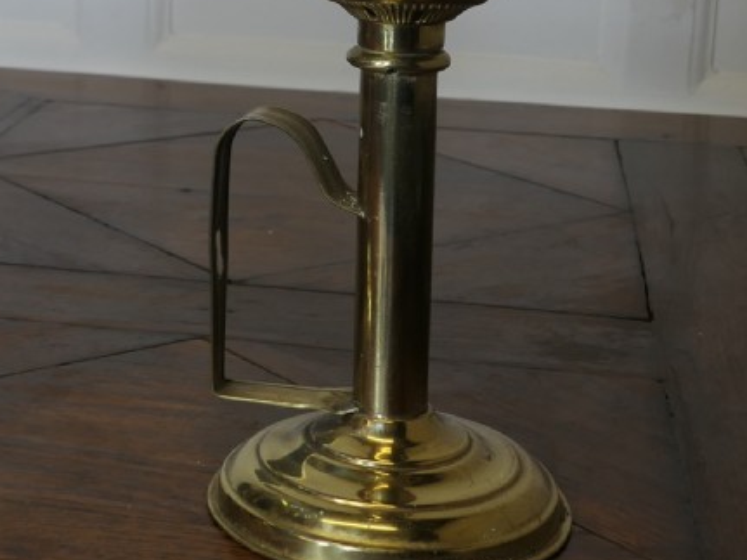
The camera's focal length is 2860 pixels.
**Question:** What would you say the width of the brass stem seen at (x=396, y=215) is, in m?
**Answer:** 0.022 metres

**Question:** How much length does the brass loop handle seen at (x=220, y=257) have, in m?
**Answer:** 0.093 metres

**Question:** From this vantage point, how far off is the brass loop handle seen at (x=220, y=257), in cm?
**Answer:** 92.7 centimetres

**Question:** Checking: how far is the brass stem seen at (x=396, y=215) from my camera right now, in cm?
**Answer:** 90.7 centimetres

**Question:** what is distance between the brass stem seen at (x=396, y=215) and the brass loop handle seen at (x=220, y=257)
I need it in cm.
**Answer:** 6.0 centimetres

